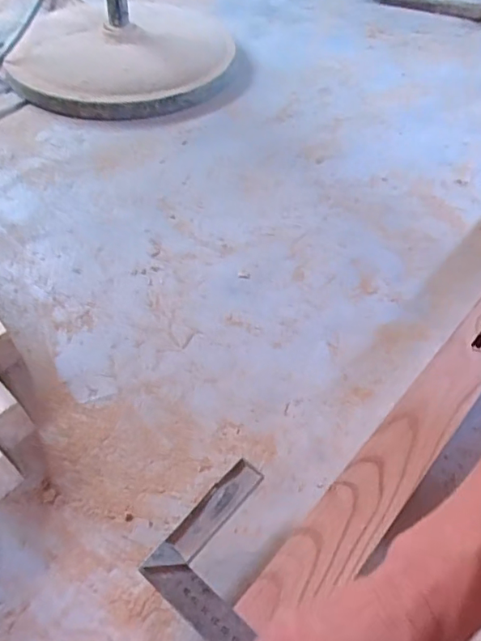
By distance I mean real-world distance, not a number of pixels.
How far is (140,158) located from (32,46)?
1.178ft

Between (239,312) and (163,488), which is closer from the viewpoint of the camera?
(163,488)

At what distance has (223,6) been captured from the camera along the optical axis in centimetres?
123.9

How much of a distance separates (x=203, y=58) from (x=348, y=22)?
0.414m

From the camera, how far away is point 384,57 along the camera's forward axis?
1.075 metres

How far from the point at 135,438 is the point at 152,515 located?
81mm

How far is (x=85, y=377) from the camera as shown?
1.917ft

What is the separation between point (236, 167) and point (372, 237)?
253 mm

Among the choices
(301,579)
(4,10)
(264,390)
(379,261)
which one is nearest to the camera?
(301,579)

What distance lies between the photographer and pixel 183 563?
0.420 metres

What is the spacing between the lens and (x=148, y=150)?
86.3 cm

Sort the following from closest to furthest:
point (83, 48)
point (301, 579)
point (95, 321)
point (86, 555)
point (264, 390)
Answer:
point (301, 579) < point (86, 555) < point (264, 390) < point (95, 321) < point (83, 48)

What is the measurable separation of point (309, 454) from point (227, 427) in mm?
89

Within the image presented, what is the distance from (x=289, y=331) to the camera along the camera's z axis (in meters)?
0.628

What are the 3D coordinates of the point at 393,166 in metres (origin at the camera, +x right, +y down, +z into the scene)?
(0.249, -0.251, 0.840)

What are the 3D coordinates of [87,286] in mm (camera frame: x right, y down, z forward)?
(-192, -43, 674)

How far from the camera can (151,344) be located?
0.616m

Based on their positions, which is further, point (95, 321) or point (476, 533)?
point (95, 321)

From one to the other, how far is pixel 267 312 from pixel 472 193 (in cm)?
41.3

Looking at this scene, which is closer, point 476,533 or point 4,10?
point 476,533

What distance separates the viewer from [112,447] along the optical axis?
1.745ft

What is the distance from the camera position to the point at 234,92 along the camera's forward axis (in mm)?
976

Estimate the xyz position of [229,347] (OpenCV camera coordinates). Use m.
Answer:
(-0.012, 0.032, 0.612)
